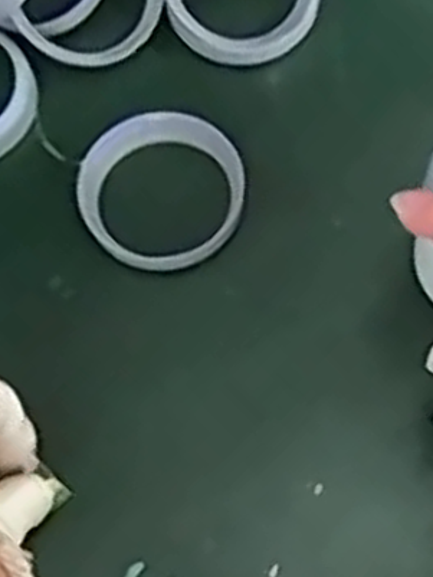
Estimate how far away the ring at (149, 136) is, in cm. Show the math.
Endpoints: (76, 189), (246, 189)
Actual span: about 6.2 cm
Span in the image = 246 - 76 = 170 px
Focal length: about 1040 px
Distance = focal length * actual span / span in the image = 1040 * 6.2 / 170 = 37.9 cm
